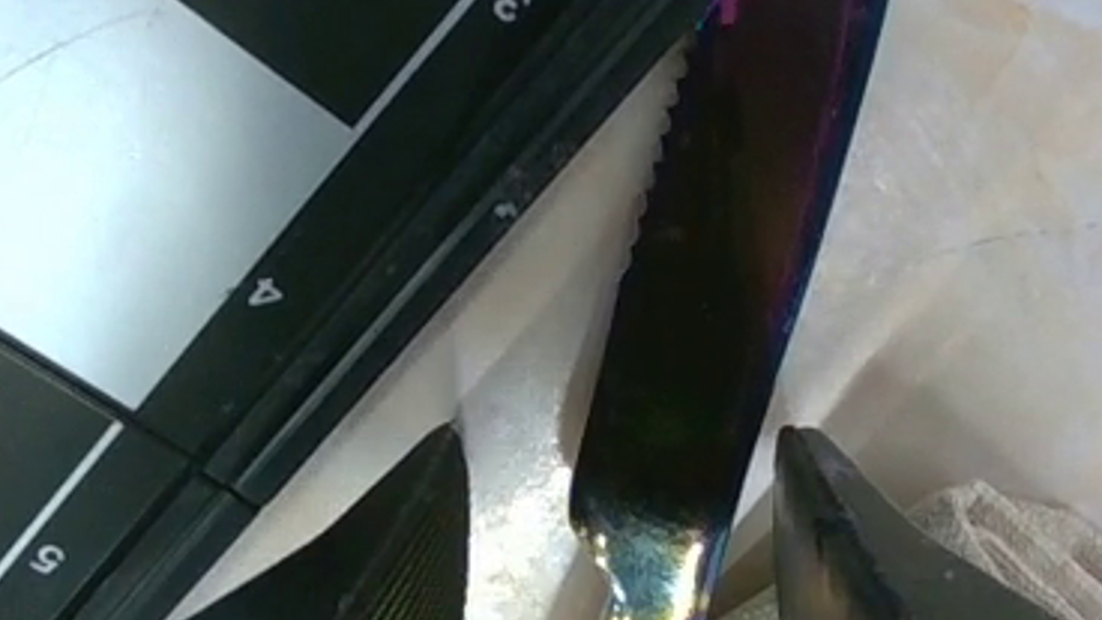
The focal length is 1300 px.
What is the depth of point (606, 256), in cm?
14.4
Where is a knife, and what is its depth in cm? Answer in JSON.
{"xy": [783, 46], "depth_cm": 13.0}
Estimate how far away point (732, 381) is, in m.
0.144
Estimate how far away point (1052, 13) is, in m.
0.138
